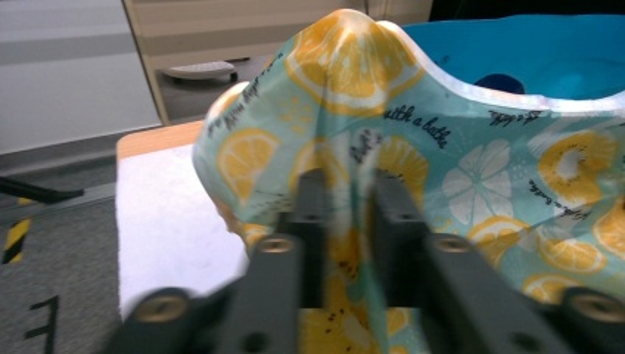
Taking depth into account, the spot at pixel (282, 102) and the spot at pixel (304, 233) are 5.2 cm apart.
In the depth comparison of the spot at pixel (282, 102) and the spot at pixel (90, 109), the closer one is the spot at pixel (282, 102).
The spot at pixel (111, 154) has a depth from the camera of 141.0 cm.
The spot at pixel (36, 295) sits 91.9 cm from the camera.
